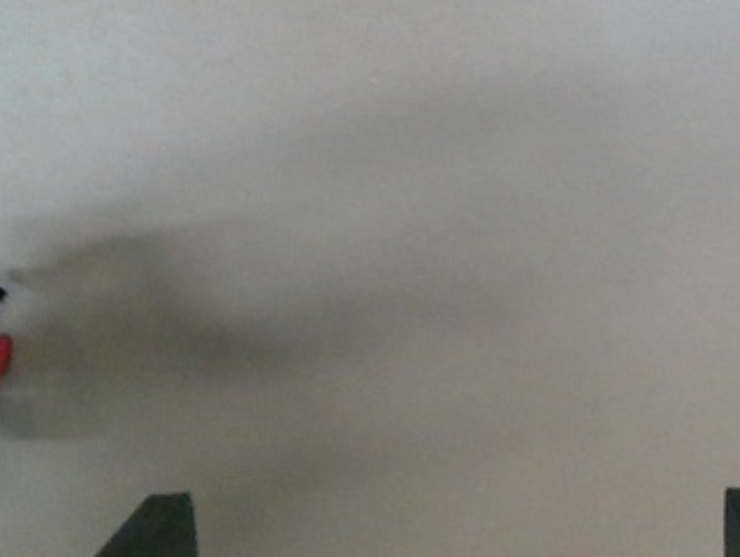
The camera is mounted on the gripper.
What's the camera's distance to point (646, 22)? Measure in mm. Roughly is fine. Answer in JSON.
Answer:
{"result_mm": 489}
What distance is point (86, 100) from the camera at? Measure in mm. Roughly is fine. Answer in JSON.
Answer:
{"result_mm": 588}
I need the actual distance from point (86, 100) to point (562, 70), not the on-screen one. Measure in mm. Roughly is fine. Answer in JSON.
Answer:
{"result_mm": 298}
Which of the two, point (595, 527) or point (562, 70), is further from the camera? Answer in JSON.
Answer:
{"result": "point (595, 527)"}
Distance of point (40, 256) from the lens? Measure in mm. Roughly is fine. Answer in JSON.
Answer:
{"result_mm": 631}
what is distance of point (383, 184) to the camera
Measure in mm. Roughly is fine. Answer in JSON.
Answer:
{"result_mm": 559}
